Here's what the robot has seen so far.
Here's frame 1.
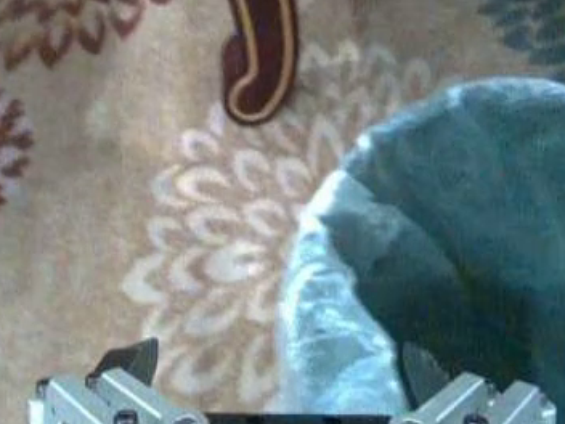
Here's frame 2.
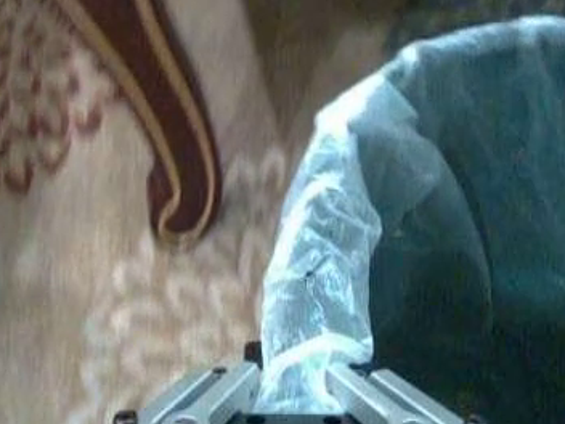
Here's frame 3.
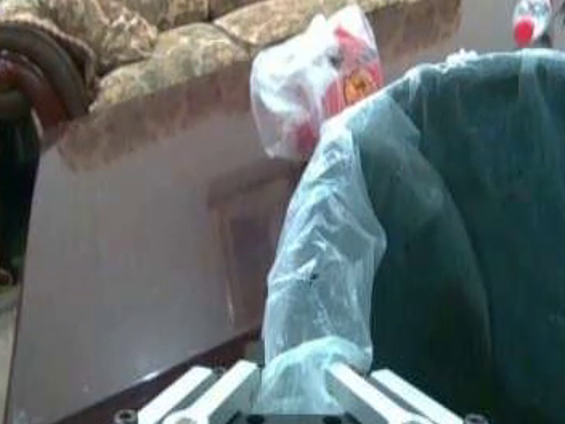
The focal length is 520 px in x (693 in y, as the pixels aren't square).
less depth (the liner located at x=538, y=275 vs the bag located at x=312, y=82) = the liner
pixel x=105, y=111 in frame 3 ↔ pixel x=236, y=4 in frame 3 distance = 117 cm
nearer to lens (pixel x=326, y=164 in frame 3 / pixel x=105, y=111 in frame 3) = pixel x=326, y=164 in frame 3
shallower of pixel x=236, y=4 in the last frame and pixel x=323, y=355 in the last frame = pixel x=323, y=355 in the last frame
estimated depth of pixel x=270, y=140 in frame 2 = 73 cm
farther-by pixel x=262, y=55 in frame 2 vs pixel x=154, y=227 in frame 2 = 15 cm
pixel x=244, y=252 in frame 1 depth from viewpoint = 61 cm
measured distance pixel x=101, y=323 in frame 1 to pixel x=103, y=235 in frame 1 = 10 cm
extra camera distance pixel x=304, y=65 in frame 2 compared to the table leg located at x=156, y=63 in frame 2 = 26 cm
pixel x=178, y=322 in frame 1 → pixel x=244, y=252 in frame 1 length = 10 cm
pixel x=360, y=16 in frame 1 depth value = 76 cm
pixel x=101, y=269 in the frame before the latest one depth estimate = 66 cm
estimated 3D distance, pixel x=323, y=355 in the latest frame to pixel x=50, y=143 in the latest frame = 110 cm
